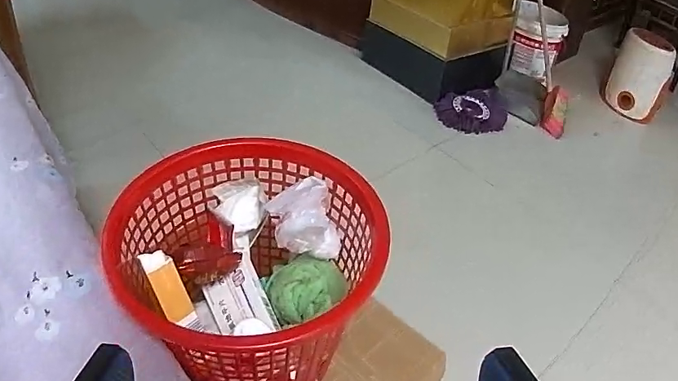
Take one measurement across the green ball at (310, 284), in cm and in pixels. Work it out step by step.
Actual size ≈ 6.2 cm
Edge pixels: (272, 304), (339, 270)
Apparent size = √((339 - 272)² + (304 - 270)²) = 75 px
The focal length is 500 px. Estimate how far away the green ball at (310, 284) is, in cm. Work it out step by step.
Distance = focal length × actual size / apparent size = 500 × 6.2 / 75 = 41.3 cm
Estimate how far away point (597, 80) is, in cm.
227.9
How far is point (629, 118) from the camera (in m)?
2.022
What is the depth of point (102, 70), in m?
2.181
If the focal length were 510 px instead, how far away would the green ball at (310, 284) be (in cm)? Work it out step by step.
Distance = focal length × actual size / apparent size = 510 × 6.2 / 75 = 42.2 cm
